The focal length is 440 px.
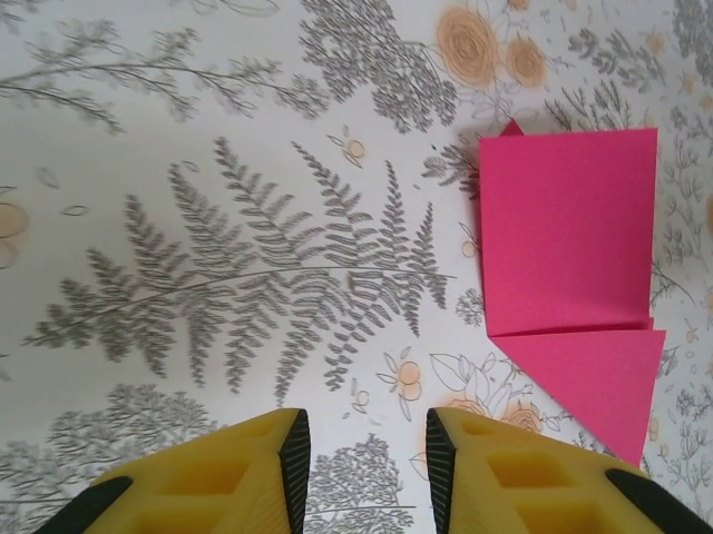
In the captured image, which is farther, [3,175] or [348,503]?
[348,503]

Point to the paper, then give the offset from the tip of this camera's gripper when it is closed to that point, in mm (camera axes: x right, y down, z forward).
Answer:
(568, 256), offset (102, -40, 122)

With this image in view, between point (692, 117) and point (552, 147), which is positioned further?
point (692, 117)

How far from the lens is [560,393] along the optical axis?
0.227 metres

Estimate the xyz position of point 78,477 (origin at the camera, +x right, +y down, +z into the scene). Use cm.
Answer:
(-8.7, 6.5, 13.2)

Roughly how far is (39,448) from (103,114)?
0.106 meters

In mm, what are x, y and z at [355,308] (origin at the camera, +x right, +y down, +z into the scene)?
(-2, 17, 181)

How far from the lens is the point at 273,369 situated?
0.535ft

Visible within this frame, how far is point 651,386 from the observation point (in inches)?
9.04

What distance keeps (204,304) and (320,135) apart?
0.082 m

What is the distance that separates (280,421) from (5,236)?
0.108 metres

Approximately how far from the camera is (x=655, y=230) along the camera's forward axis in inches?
11.44

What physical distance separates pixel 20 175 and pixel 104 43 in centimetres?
5.1

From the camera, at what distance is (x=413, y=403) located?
191 millimetres

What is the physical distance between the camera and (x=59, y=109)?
0.136 meters

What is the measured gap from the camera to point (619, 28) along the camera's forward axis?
0.286 meters

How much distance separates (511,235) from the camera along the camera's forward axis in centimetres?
21.0

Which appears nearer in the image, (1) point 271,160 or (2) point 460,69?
(1) point 271,160
